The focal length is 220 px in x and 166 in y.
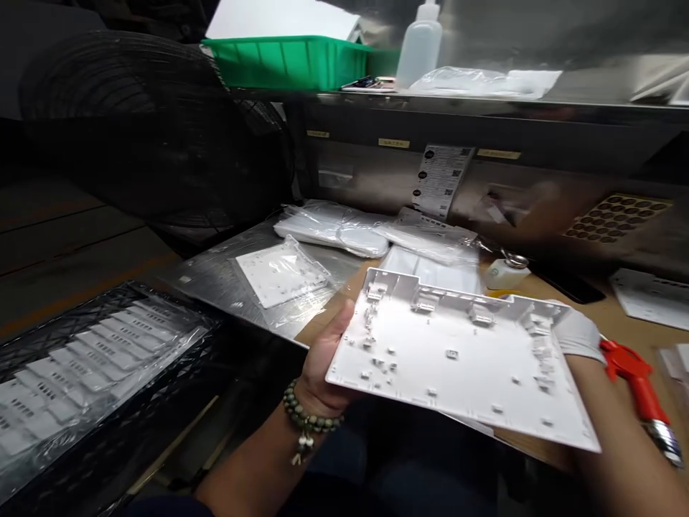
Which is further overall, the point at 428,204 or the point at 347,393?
the point at 428,204

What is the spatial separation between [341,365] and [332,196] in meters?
0.621

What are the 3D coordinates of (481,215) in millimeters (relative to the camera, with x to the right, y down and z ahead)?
(345, -143, 548)

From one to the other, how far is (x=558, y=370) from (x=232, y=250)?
675mm

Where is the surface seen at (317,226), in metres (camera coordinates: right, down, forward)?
(-0.072, -0.112, 0.608)

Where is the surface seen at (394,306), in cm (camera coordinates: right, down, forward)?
(6.1, 7.7, 26.8)

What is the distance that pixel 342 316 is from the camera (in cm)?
23.5

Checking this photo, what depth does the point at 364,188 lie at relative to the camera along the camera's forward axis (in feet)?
2.279

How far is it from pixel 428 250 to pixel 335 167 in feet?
1.338

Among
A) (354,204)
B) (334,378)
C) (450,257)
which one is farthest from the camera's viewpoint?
(354,204)

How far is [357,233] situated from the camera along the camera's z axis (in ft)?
1.920

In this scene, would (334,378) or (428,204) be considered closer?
(334,378)

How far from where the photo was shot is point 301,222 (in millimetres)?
622

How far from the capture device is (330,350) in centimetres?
22.0

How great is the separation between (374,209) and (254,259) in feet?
1.275

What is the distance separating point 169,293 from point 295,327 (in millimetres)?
475

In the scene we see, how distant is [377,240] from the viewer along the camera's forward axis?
561 millimetres

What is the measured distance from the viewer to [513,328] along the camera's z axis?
0.808 ft

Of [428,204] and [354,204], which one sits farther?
[354,204]

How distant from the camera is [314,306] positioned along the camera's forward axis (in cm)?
44.9

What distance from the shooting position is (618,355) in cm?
34.0

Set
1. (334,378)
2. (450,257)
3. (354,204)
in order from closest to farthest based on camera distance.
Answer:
1. (334,378)
2. (450,257)
3. (354,204)

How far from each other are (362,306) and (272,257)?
0.380 meters
